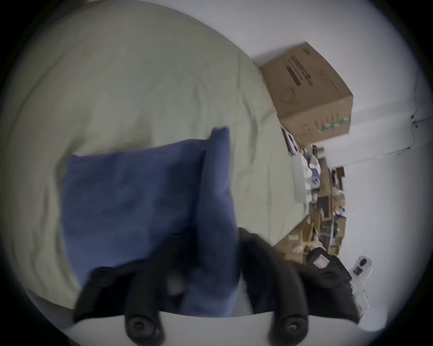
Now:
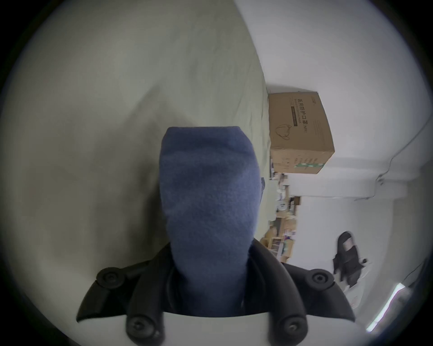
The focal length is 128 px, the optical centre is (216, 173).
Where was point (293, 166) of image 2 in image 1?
[318, 132]
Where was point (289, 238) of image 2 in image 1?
[340, 216]
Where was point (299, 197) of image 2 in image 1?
[342, 168]
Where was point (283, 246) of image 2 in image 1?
[334, 226]
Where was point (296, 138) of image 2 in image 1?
[304, 98]
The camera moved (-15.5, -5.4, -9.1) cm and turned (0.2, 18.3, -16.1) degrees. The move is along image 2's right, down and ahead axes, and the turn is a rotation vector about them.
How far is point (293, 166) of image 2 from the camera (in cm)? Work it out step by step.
Same point in image 1: (318, 132)
Lens distortion: too large to triangulate
Estimated depth ~ 102.2 cm
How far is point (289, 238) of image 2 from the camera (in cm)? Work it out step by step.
Same point in image 1: (340, 216)
Lens distortion: too large to triangulate
Estimated depth ~ 215.9 cm
